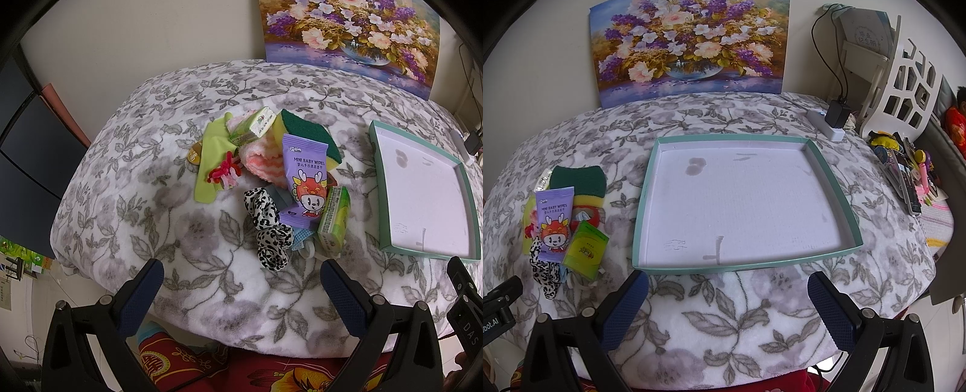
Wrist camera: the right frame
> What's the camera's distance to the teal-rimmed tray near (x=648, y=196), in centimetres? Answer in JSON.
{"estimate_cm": 26.4}
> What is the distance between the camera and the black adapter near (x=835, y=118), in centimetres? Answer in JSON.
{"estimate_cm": 37.7}
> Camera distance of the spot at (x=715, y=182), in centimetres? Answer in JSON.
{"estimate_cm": 29.2}
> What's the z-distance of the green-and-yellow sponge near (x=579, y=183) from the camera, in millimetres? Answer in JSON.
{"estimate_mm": 228}
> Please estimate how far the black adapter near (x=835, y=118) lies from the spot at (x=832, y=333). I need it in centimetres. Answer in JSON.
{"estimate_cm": 45.9}
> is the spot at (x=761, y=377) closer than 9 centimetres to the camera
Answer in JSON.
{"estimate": false}
